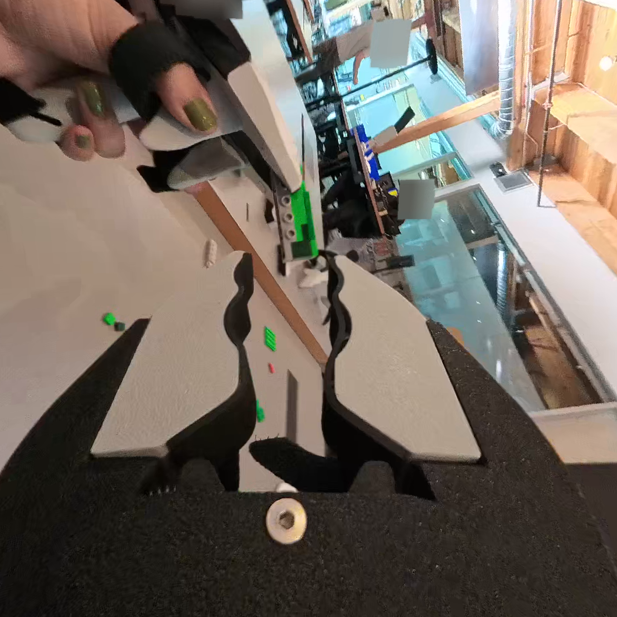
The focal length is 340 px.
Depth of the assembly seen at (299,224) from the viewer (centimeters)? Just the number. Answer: 16.2
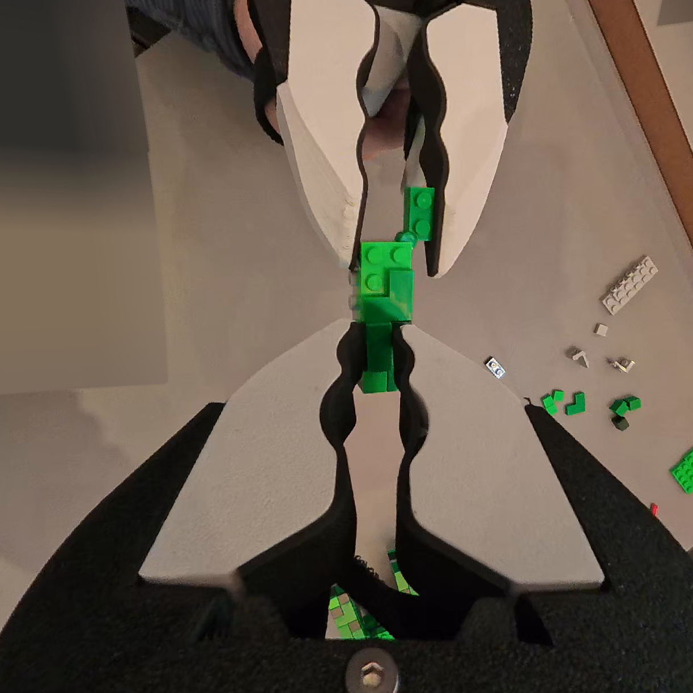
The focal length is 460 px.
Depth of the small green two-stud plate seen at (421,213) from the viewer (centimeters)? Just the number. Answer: 14.4
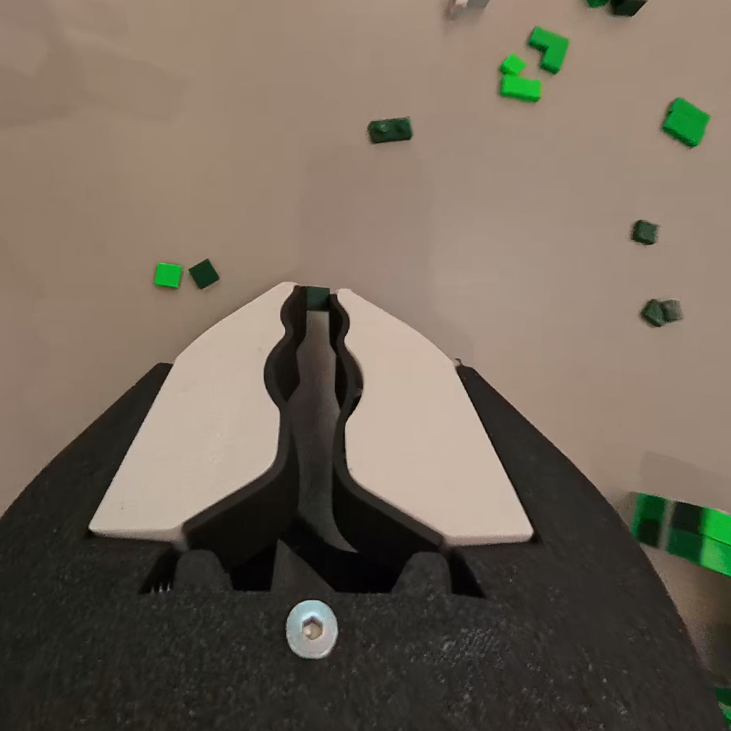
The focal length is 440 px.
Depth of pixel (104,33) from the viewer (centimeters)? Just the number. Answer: 14.7
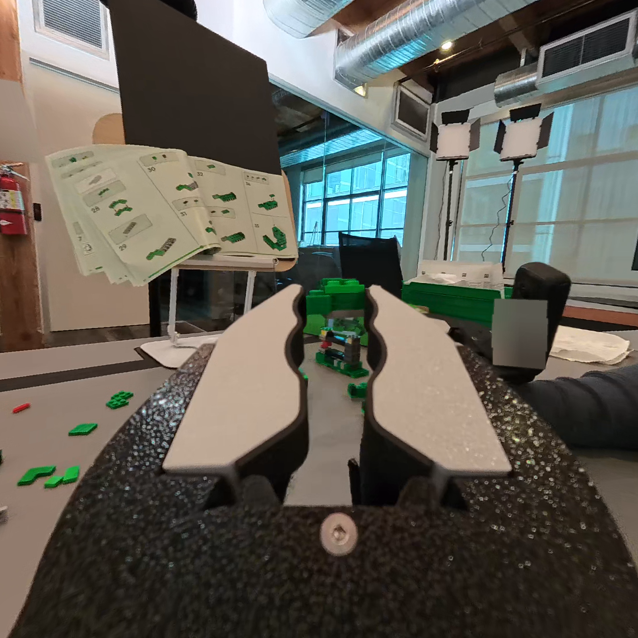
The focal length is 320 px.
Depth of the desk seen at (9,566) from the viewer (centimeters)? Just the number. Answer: 18.5
